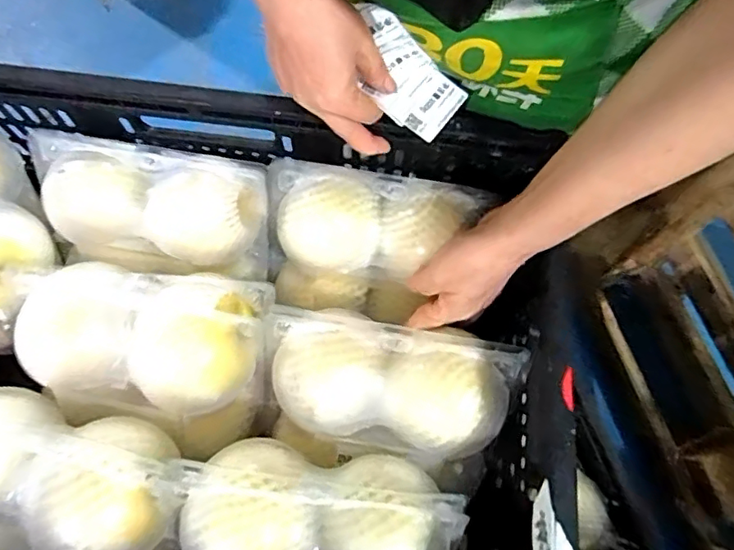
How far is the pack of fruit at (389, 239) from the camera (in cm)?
49.2
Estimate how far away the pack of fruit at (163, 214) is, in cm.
49.8
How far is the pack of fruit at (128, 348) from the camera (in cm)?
45.1
